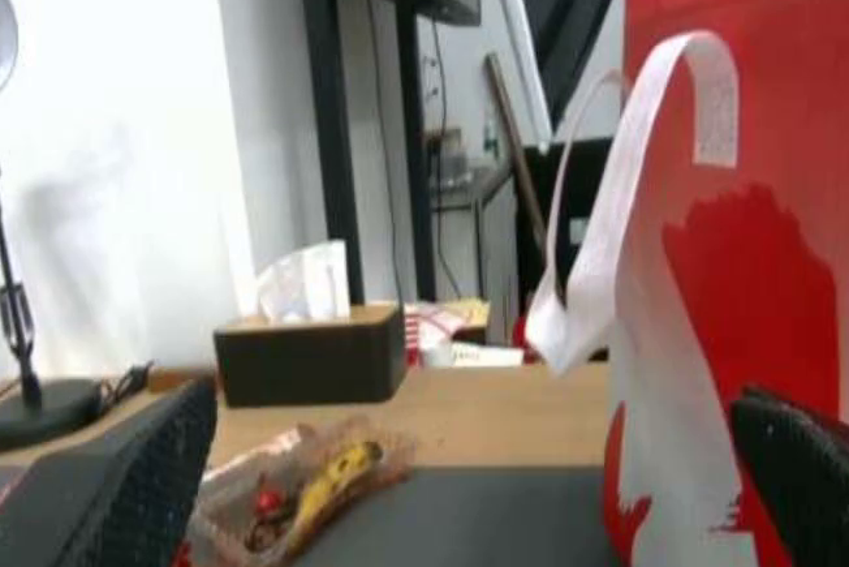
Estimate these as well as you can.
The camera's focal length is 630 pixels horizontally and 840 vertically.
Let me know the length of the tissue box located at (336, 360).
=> I'd guess 0.235 m.
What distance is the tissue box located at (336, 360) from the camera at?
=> Roughly 0.770 m from the viewpoint.
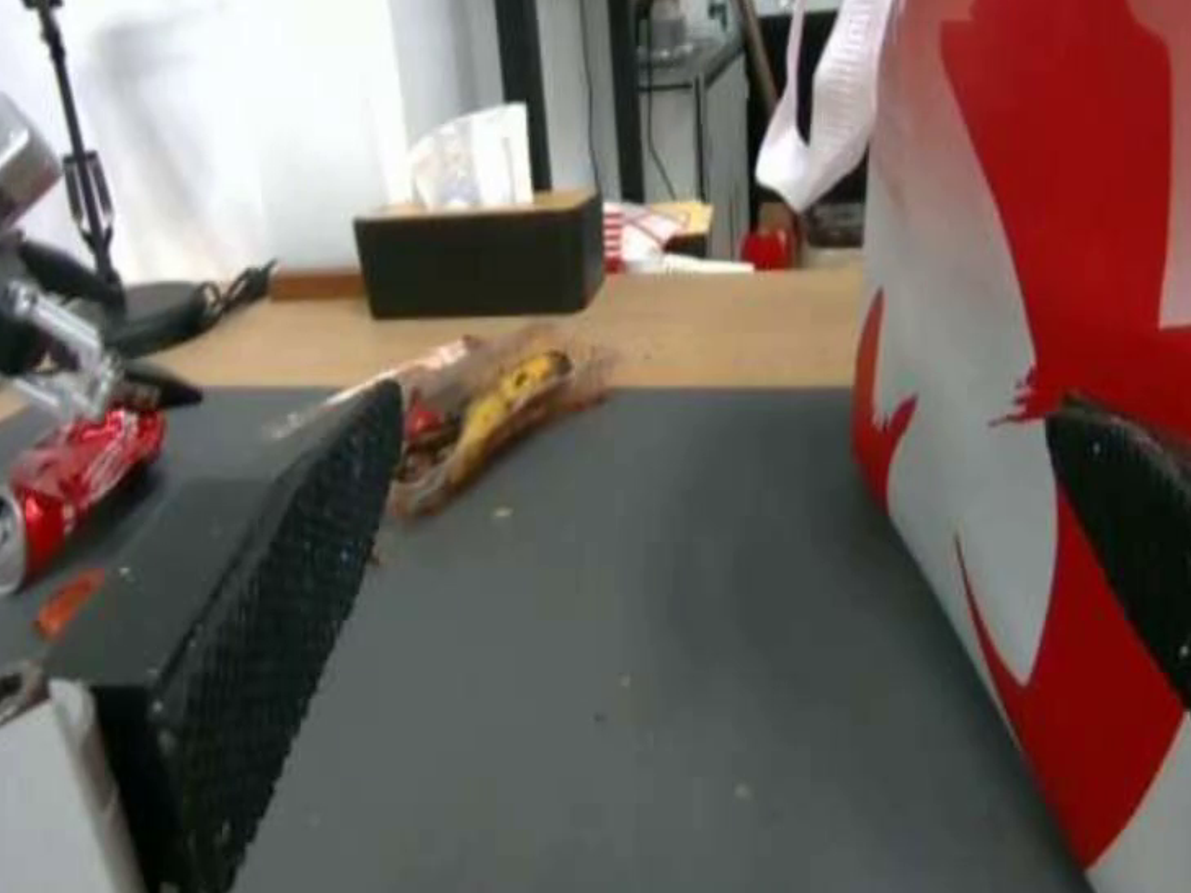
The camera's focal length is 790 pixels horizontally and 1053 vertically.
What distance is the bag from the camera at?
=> Roughly 0.179 m from the viewpoint.
